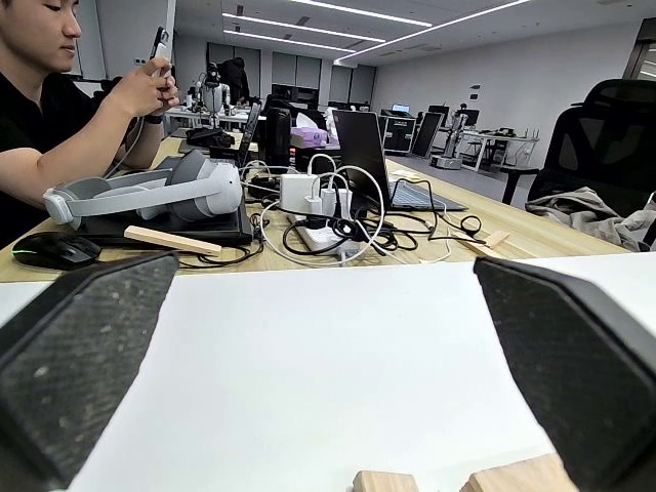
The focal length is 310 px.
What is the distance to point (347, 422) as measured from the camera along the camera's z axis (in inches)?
9.65

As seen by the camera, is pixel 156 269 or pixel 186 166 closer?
pixel 156 269

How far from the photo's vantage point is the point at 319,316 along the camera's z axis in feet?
1.20

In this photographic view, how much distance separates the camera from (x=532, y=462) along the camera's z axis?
202mm

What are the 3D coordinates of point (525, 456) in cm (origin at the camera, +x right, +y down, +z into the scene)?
(15.1, 15.3, 23.4)

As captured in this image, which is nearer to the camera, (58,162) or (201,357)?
(201,357)

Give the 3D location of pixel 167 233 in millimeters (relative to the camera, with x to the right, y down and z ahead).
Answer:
(-238, -31, 470)

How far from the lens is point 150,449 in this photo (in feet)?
0.69

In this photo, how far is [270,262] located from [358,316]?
185 mm

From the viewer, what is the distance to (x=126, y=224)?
1.603ft

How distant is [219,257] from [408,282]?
11.47 inches

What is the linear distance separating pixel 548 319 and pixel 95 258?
51.3cm

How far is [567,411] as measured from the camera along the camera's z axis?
5.8 centimetres

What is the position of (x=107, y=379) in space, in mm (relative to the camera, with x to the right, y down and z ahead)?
(-44, 25, 63)

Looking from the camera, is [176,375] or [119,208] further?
[119,208]

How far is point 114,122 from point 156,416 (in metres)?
0.60

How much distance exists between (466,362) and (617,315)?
0.991ft

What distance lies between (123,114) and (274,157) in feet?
1.74

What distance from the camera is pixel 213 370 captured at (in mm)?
278

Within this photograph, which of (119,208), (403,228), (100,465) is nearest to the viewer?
(100,465)

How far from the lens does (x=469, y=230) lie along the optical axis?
704mm

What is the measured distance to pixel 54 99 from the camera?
2.329 feet

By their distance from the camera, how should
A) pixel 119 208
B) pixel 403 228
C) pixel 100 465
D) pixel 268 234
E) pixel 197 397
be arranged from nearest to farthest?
pixel 100 465, pixel 197 397, pixel 119 208, pixel 268 234, pixel 403 228
